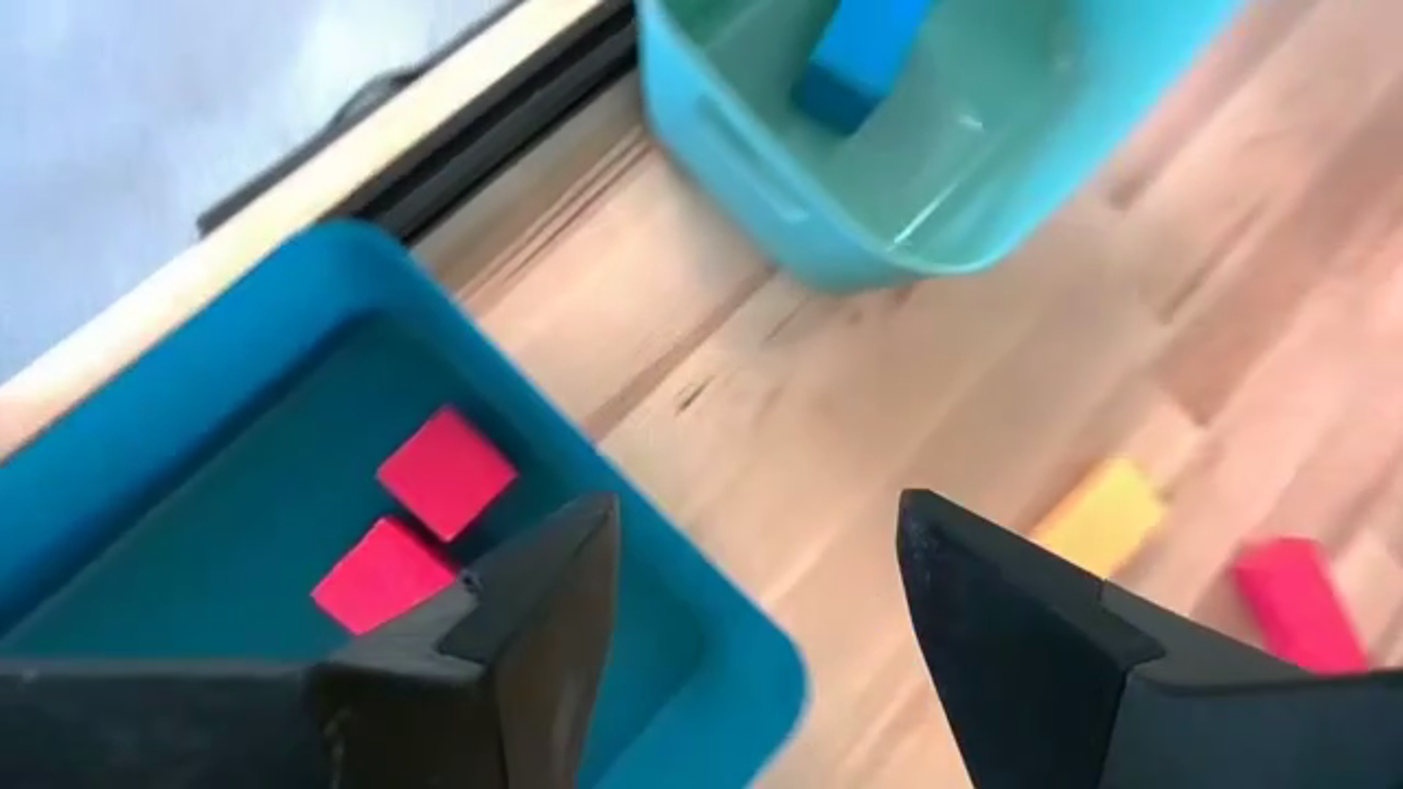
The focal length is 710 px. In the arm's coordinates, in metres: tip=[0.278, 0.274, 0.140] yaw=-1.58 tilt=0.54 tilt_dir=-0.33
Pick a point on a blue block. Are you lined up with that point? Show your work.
Blue block: at (860, 55)
Where the gripper would land: (685, 521)
Offset right in the picture ≈ 0.067 m
Offset up in the picture ≈ 0.164 m
Picture right, in the arm's axes = (cos(yaw), sin(yaw)) = (cos(-1.58), sin(-1.58)) = (-0.009, -1.000)
Picture up, in the arm's axes = (-sin(yaw), cos(yaw)) = (1.000, -0.009)
Move = offset right × picture right + offset up × picture up = 0.067 × (-0.009, -1.000) + 0.164 × (1.000, -0.009) = (0.163, -0.068) m
New position = tip + move = (0.278, 0.274) + (0.163, -0.068) = (0.441, 0.206) m
Length of the move = √(0.163² + (-0.068)²) = 0.177 m
Lined up (within 0.02 m)? 0.177 ≥ 0.02, so no
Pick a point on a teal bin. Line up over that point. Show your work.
Teal bin: at (877, 209)
Where the gripper would land: (685, 521)
Offset right in the picture ≈ 0.086 m
Offset up in the picture ≈ 0.121 m
Picture right, in the arm's axes = (cos(yaw), sin(yaw)) = (cos(-1.58), sin(-1.58)) = (-0.009, -1.000)
Picture up, in the arm's axes = (-sin(yaw), cos(yaw)) = (1.000, -0.009)
Move = offset right × picture right + offset up × picture up = 0.086 × (-0.009, -1.000) + 0.121 × (1.000, -0.009) = (0.120, -0.087) m
New position = tip + move = (0.278, 0.274) + (0.120, -0.087) = (0.398, 0.187) m
Length of the move = √(0.120² + (-0.087)²) = 0.148 m
Lined up before the move (within 0.02 m)? 0.148 ≥ 0.02, so no
